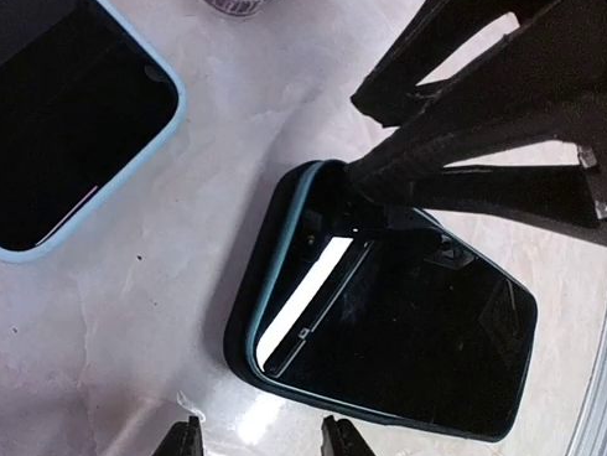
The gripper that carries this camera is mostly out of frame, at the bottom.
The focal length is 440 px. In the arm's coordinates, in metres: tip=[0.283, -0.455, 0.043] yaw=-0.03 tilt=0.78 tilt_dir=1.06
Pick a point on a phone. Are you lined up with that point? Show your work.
Phone: at (14, 88)
Where the gripper would land, going straight down: (215, 412)
Gap right in the image ≈ -0.065 m
Gap up in the image ≈ 0.089 m
Image right, in the arm's axes = (cos(yaw), sin(yaw)) = (cos(-0.03), sin(-0.03)) = (1.000, -0.030)
Image up, in the arm's axes = (-sin(yaw), cos(yaw)) = (0.030, 1.000)
Move = gap right · image right + gap up · image up = -0.065 · (1.000, -0.030) + 0.089 · (0.030, 1.000) = (-0.062, 0.091) m
Goal = tip + move = (0.283, -0.455) + (-0.062, 0.091) = (0.221, -0.364) m
Length of the move = √((-0.062)² + 0.091²) = 0.110 m
Lined up (within 0.02 m)? 0.110 ≥ 0.02, so no
